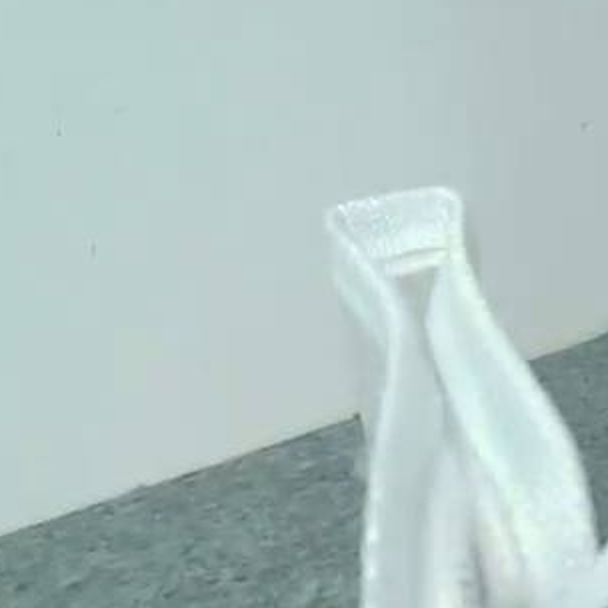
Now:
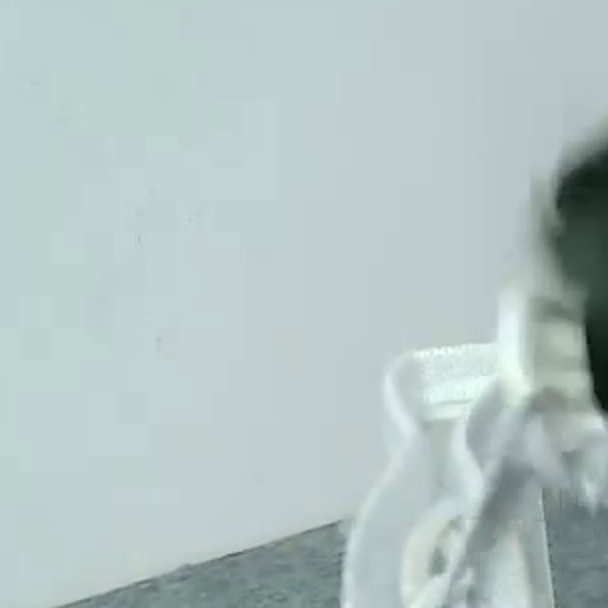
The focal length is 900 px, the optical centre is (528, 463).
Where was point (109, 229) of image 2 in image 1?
[32, 129]
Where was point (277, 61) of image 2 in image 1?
out of view
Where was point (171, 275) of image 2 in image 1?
[104, 179]
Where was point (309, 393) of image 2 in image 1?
[261, 304]
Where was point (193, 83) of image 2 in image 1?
out of view
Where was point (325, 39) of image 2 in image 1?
out of view
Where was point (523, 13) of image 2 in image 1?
out of view
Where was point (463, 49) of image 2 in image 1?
out of view
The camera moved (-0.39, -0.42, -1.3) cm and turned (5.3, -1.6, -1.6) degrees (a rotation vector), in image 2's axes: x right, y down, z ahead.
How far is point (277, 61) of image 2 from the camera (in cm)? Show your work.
Same point in image 1: out of view, so can't triangulate
Estimated depth: about 42.1 cm
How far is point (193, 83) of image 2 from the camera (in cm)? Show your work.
Same point in image 1: out of view, so can't triangulate
Estimated depth: about 41.3 cm
